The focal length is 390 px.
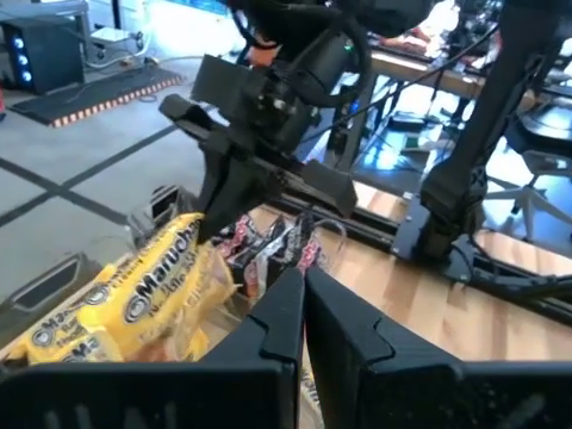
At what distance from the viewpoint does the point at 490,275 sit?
0.612m

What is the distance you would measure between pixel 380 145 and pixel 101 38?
2251 millimetres

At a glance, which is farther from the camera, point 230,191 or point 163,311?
point 230,191

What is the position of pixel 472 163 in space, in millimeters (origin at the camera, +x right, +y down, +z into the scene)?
(255, -69, 542)

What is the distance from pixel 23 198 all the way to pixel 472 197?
6.067ft

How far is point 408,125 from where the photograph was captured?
2.497m

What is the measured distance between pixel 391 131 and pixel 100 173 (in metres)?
1.734

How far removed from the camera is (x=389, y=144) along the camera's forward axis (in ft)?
7.742

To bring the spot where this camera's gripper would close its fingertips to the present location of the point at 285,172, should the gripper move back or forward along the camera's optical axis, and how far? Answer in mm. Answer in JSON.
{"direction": "forward", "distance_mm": 193}

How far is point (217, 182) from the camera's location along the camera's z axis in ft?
1.036

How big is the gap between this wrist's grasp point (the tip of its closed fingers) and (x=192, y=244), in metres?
0.206

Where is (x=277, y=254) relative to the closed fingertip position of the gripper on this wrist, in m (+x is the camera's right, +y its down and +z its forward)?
(-0.015, 0.025, 0.325)

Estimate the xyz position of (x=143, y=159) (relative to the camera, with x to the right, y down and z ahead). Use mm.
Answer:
(-785, -305, 2081)

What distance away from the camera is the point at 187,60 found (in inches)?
132.76

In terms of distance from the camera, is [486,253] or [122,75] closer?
[486,253]

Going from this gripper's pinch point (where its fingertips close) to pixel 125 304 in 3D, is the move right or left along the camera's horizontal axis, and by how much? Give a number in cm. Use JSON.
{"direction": "left", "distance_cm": 10.7}

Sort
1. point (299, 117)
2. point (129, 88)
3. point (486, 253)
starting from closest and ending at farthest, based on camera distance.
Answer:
point (299, 117) < point (486, 253) < point (129, 88)

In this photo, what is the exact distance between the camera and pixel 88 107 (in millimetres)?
2351

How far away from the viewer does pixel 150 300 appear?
0.844 feet

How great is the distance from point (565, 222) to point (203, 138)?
8.082 ft

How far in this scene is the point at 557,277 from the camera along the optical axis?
22.20 inches

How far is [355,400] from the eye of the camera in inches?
2.47

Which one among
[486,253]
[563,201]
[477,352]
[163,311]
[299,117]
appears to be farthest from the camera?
[563,201]

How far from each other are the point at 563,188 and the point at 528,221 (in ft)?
2.226

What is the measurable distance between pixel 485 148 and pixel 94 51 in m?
3.036

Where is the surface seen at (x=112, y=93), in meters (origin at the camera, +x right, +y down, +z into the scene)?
(-1.183, -0.824, 2.563)

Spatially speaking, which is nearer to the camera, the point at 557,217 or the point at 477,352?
the point at 477,352
